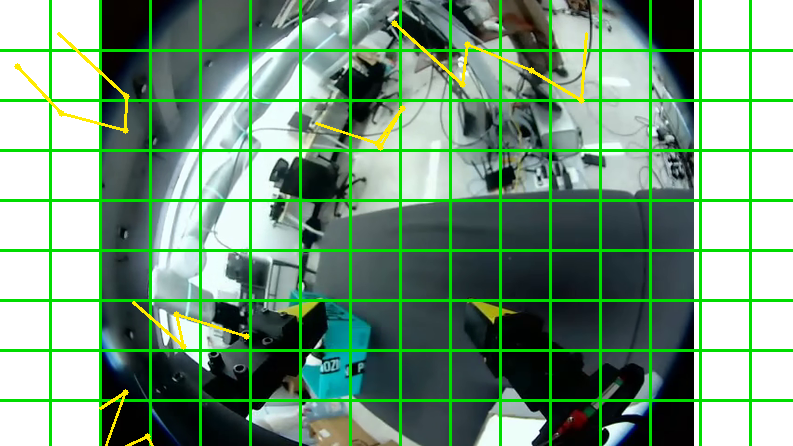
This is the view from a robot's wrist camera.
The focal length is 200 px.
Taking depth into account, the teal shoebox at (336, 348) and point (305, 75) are 4.58 m apart.
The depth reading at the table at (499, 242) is 0.37 m.
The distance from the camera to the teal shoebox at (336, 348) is 0.46 m.
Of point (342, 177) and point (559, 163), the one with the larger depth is point (342, 177).
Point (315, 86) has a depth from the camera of 3.01 m.
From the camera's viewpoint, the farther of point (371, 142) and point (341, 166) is point (341, 166).
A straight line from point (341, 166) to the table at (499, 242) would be 3.22 m long.
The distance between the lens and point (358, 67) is 2.56 m.
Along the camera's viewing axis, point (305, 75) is 2.83 m out.
